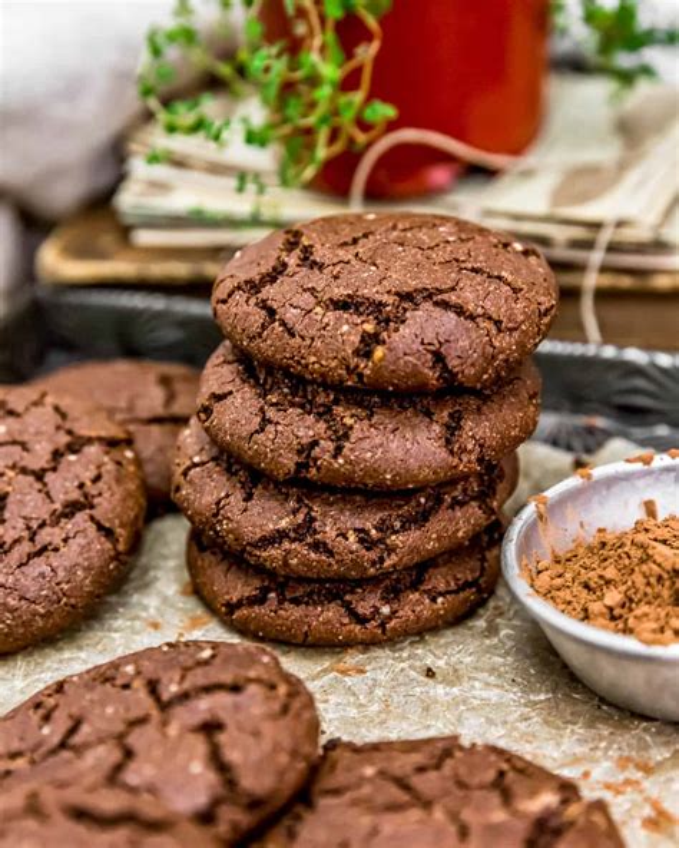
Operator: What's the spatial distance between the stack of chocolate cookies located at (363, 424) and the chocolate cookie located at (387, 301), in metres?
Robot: The 3D distance between the stack of chocolate cookies located at (363, 424) and the chocolate cookie located at (387, 301) comes to 0.027 m.
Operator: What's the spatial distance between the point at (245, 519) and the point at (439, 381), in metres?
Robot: The 3D distance between the point at (245, 519) and the point at (439, 381) comes to 0.054 m.
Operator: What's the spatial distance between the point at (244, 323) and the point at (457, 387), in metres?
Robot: The 3D distance between the point at (244, 323) and the point at (457, 387) comes to 0.048 m.
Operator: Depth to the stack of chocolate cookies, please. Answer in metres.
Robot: The camera is separated from the stack of chocolate cookies by 0.373 m.
